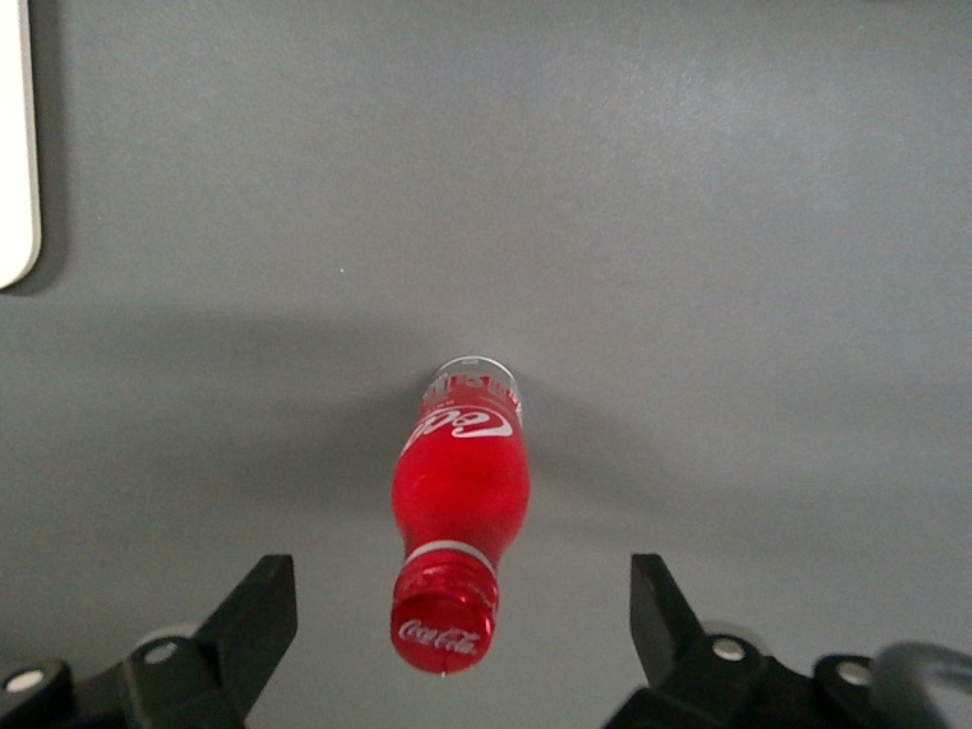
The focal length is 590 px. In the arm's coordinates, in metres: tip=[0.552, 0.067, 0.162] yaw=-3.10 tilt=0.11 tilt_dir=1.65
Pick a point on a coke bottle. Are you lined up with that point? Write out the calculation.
Coke bottle: at (462, 509)
Where the gripper would land: (456, 566)
Error right in the image ≈ 0.001 m
Error up in the image ≈ 0.006 m
Image right, in the arm's axes = (cos(yaw), sin(yaw)) = (cos(-3.10), sin(-3.10)) = (-0.999, -0.042)
Image up, in the arm's axes = (-sin(yaw), cos(yaw)) = (0.042, -0.999)
Move = error right × image right + error up × image up = 0.001 × (-0.999, -0.042) + 0.006 × (0.042, -0.999) = (-0.001, -0.006) m
New position = tip + move = (0.552, 0.067) + (-0.001, -0.006) = (0.551, 0.061) m
Length of the move = √((-0.001)² + (-0.006)²) = 0.006 m
Lined up (within 0.02 m)? 0.006 < 0.02, so yes
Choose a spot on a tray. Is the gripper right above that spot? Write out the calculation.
Tray: at (14, 152)
Where the gripper would land: (456, 566)
Error right in the image ≈ -0.224 m
Error up in the image ≈ 0.126 m
Image right, in the arm's axes = (cos(yaw), sin(yaw)) = (cos(-3.10), sin(-3.10)) = (-0.999, -0.042)
Image up, in the arm's axes = (-sin(yaw), cos(yaw)) = (0.042, -0.999)
Move = error right × image right + error up × image up = -0.224 × (-0.999, -0.042) + 0.126 × (0.042, -0.999) = (0.229, -0.116) m
New position = tip + move = (0.552, 0.067) + (0.229, -0.116) = (0.781, -0.049) m
Length of the move = √(0.229² + (-0.116)²) = 0.257 m
Lined up (within 0.02 m)? 0.257 ≥ 0.02, so no
